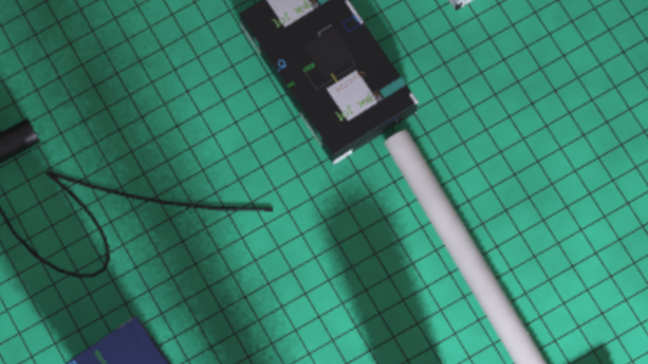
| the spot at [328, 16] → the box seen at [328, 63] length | 0.05 m |
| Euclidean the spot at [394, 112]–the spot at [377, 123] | 0.02 m |
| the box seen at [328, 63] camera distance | 1.63 m |
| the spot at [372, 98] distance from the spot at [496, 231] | 0.17 m |
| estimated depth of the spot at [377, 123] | 1.61 m |
